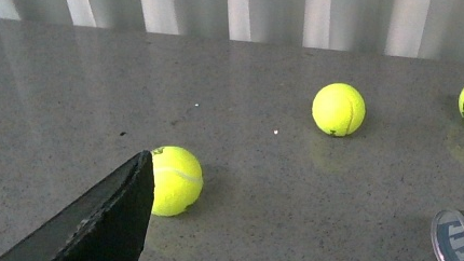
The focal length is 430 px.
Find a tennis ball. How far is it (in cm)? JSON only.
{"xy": [338, 110], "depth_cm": 52.5}
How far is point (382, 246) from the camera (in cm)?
41.2
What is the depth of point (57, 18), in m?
0.84
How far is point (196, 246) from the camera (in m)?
0.40
